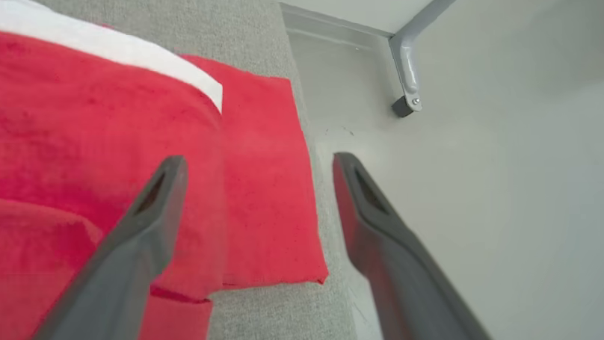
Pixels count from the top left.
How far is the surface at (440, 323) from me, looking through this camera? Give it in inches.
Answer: 3 inches
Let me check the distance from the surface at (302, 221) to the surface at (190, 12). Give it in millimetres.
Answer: 176 millimetres
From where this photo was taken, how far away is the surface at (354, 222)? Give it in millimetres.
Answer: 89 millimetres
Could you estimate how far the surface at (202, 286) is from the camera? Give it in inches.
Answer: 7 inches
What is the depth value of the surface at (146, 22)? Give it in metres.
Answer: 0.23 metres
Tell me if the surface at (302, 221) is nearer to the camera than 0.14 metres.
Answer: no
